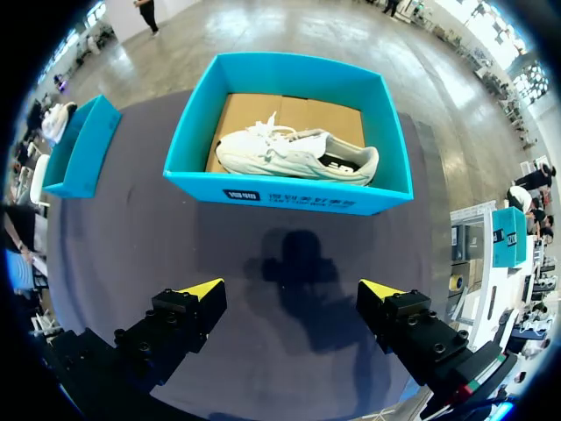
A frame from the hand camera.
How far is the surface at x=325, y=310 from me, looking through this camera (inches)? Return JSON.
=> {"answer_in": 13.2}
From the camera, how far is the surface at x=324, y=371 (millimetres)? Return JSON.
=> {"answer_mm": 307}
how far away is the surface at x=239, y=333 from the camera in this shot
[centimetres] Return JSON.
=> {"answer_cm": 30.7}
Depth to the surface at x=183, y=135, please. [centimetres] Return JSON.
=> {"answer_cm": 23.4}
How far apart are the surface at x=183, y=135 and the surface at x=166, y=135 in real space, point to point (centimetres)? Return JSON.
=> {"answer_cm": 21.1}
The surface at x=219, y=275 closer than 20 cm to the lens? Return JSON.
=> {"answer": false}
